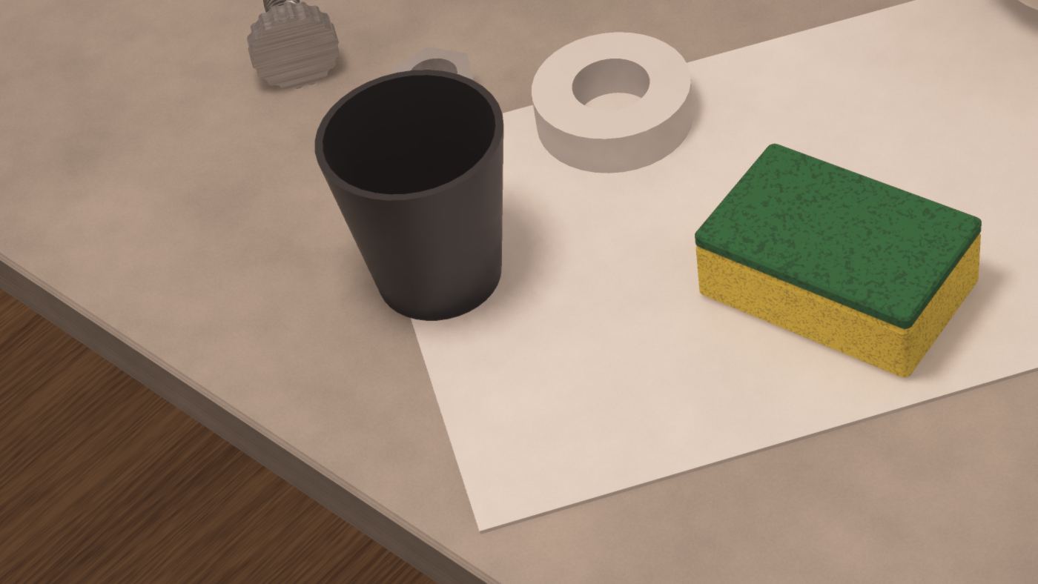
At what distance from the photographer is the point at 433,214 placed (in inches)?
29.17

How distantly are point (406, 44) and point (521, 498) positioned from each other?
0.860 ft

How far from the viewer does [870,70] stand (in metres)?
0.861

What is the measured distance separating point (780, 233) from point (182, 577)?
88.1 centimetres

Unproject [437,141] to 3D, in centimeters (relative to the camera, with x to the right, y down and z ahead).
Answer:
(-3.2, -5.8, 79.6)

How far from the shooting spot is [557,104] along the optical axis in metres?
0.841

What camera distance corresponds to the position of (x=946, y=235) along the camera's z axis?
29.37 inches

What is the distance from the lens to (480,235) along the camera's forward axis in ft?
2.511

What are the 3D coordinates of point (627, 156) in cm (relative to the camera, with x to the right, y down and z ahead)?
(4.4, -5.4, 83.1)

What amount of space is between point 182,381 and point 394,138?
124 millimetres

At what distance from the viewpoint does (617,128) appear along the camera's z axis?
827 millimetres

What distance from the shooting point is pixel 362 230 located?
75.7 centimetres

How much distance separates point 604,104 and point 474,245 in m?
0.128

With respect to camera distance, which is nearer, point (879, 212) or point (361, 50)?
point (879, 212)

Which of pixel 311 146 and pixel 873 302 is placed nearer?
pixel 873 302

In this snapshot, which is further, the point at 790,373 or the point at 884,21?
the point at 884,21

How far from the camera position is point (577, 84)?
85.6 centimetres
